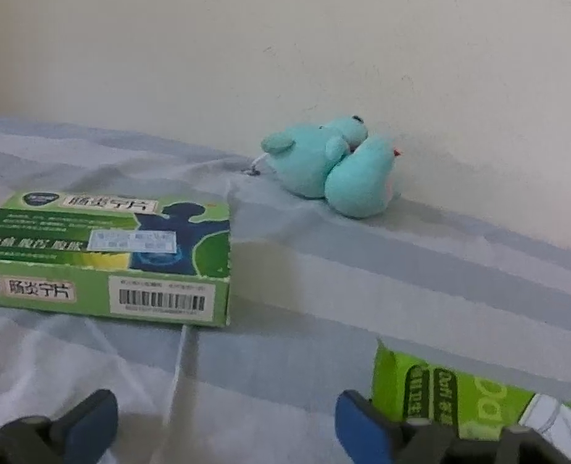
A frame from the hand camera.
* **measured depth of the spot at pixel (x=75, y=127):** 433 mm.
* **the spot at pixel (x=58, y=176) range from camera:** 316 mm.
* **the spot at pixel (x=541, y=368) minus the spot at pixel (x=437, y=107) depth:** -179 mm.
